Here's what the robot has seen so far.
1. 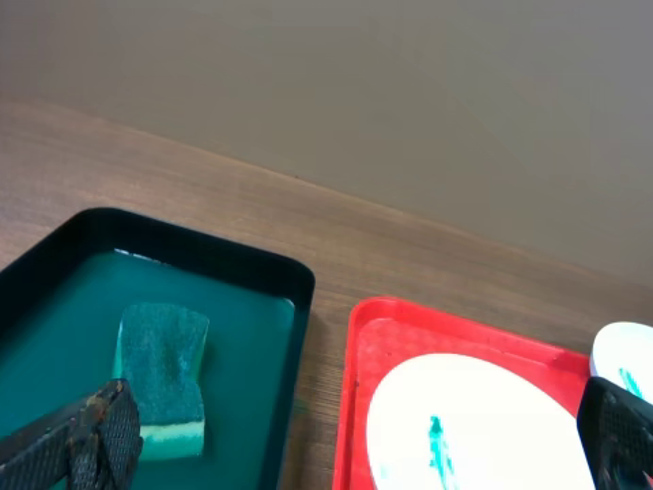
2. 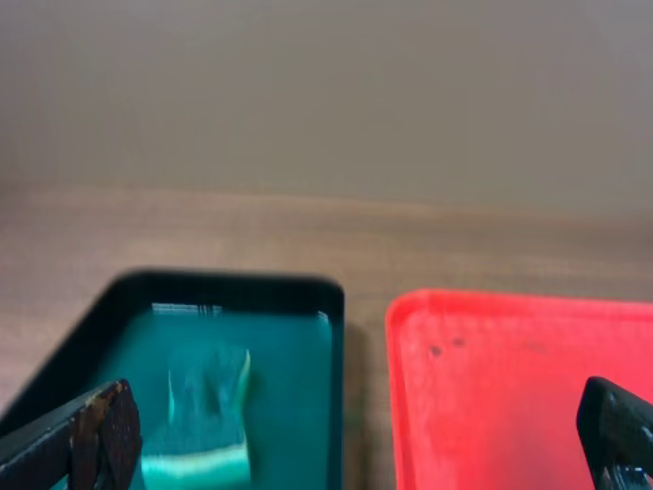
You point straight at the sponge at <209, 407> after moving 92 mm to the left and 135 mm down.
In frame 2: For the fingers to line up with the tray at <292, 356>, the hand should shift 53 mm to the left.
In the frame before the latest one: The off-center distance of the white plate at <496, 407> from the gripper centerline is 109 mm to the right.
